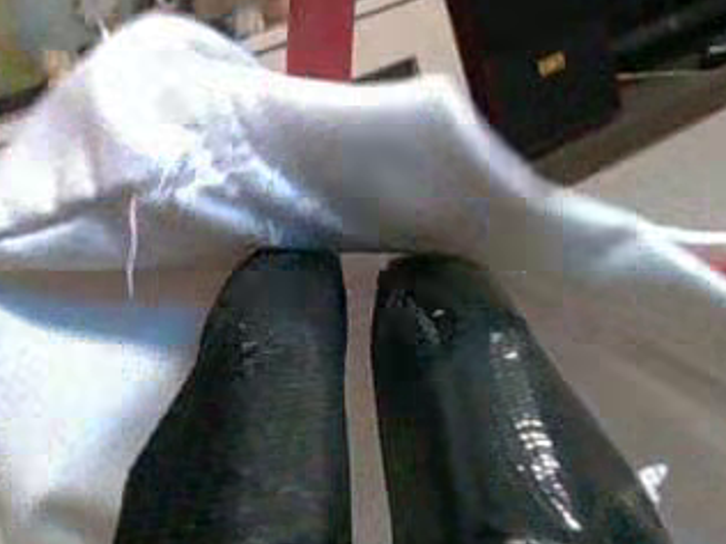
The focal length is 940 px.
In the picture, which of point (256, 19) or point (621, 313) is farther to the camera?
point (256, 19)

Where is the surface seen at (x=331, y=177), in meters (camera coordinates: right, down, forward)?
(-0.003, -0.009, 0.086)

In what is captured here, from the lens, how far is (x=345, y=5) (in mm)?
100

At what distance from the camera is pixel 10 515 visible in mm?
106

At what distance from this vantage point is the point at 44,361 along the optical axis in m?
0.106

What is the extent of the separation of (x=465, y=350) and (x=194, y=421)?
2.1 cm

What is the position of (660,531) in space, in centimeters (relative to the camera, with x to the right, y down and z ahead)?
(2.0, 1.8, 6.6)

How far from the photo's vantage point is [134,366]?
104 millimetres

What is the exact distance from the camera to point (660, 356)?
0.305 feet

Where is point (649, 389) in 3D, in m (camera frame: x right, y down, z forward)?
(0.029, 0.012, 0.097)

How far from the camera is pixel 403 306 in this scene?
8.2 cm

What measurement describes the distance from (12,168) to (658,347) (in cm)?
7.1

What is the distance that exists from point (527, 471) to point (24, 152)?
0.067 metres

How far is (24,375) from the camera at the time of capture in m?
0.106

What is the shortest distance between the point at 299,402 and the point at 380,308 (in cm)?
2.3

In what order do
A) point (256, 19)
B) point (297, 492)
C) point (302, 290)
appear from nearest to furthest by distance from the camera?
1. point (297, 492)
2. point (302, 290)
3. point (256, 19)

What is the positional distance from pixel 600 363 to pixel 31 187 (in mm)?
63

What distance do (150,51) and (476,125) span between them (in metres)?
0.038

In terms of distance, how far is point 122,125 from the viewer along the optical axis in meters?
0.092

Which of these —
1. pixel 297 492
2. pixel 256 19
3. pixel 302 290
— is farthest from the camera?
pixel 256 19

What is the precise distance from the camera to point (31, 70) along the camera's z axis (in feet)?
3.619

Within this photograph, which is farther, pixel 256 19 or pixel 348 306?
pixel 256 19
